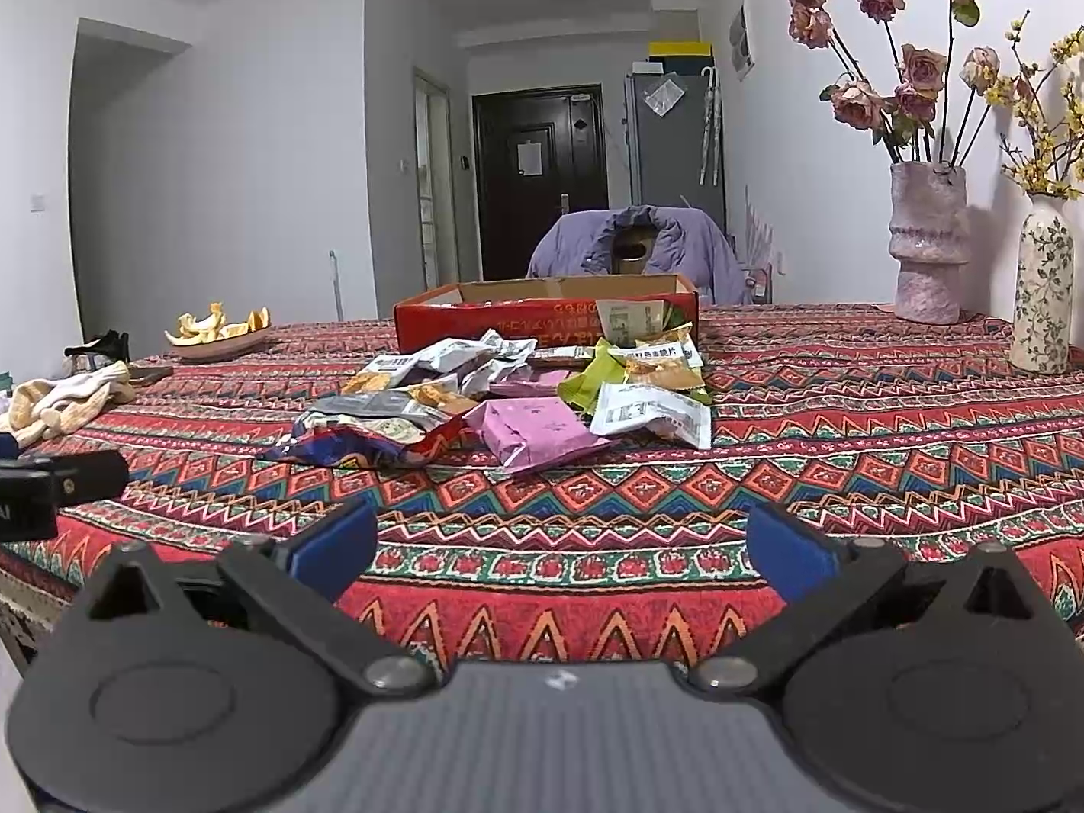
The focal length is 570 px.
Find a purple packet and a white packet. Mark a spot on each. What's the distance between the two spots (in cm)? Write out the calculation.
Purple packet: pixel (538, 432), depth ≈ 35.1 cm
White packet: pixel (623, 405), depth ≈ 38.7 cm
Offset across the image ≈ 5.8 cm
Depth offset = 38.7 - 35.1 = 3.6 cm
Straight-line distance = √(offset across the image² + depth offset²) = √(5.8² + 3.6²) = 6.8 cm
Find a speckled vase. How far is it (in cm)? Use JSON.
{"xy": [928, 226], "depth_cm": 66.5}
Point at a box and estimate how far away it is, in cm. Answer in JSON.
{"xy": [555, 312], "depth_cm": 57.9}
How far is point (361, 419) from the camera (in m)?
0.353
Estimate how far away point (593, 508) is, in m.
0.294
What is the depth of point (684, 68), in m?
3.020
